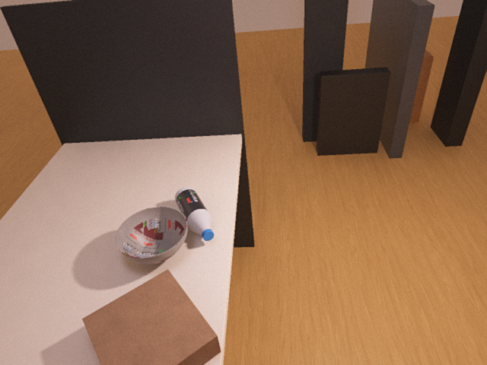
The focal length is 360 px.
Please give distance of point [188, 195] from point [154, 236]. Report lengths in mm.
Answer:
143
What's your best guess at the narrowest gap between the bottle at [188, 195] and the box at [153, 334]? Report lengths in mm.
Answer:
133
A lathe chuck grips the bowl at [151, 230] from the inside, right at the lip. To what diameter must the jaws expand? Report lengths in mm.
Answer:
175
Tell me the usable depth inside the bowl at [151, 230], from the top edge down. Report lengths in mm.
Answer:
71
